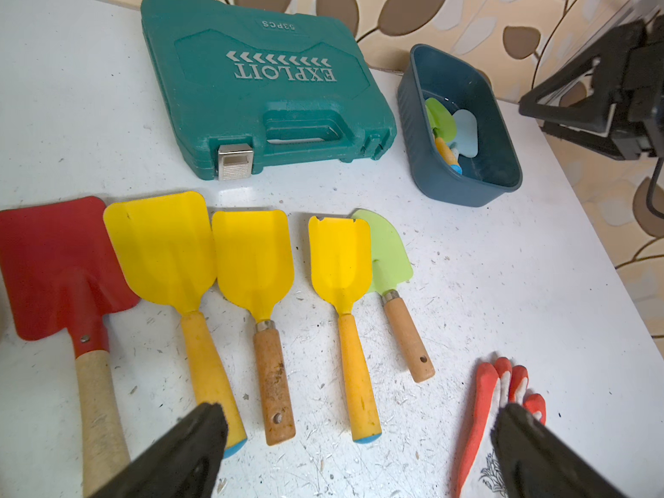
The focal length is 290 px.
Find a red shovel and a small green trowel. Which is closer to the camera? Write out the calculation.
Red shovel: at (66, 285), depth ≈ 21.1 cm
Small green trowel: at (391, 262), depth ≈ 33.7 cm
Depths: 21.1 < 33.7
Closer: red shovel
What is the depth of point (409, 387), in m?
0.297
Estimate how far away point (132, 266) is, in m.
0.231
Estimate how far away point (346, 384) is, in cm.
25.8
